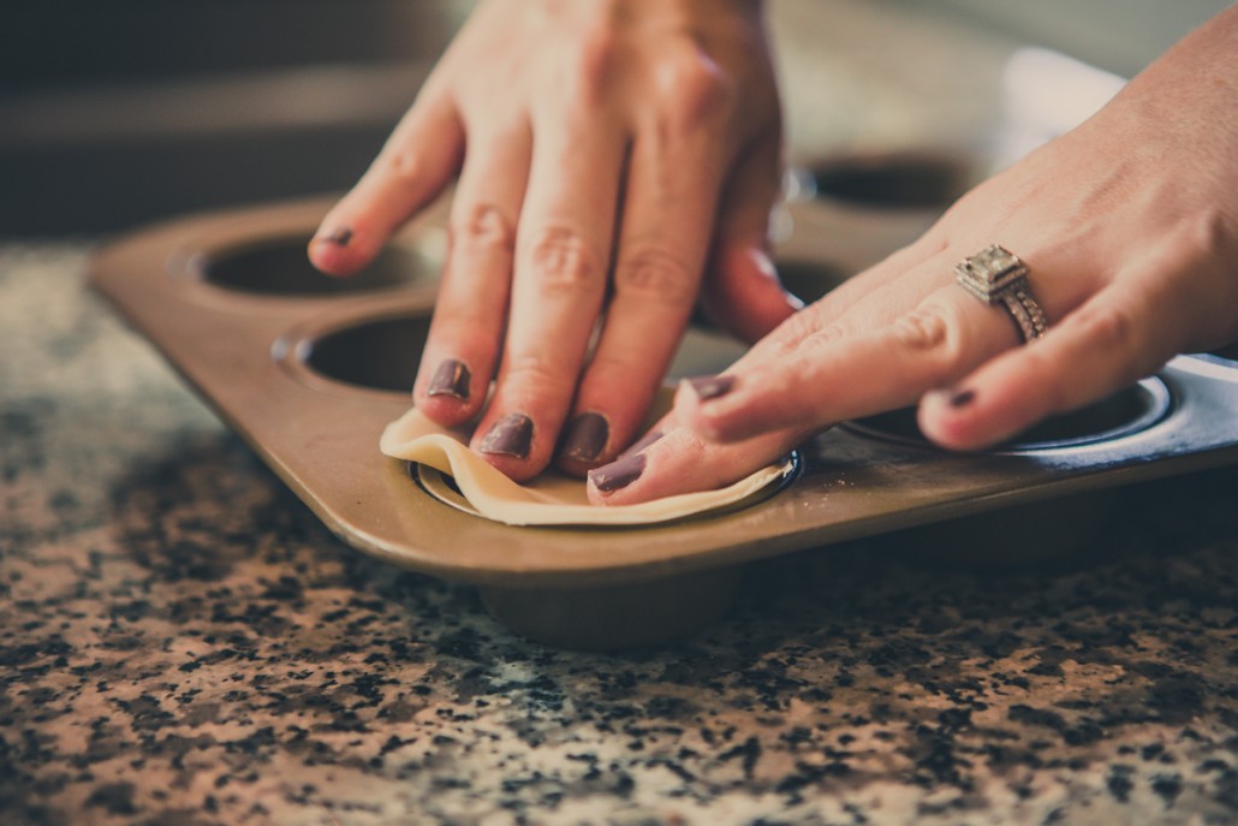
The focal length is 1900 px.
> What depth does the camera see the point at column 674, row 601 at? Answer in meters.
0.374
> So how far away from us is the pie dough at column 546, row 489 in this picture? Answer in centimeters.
39.5
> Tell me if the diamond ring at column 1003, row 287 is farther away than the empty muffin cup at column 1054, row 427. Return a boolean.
false
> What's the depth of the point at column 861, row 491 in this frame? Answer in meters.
0.367
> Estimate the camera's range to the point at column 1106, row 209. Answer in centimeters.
37.6
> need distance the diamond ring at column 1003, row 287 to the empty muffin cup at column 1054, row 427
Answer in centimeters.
7.3
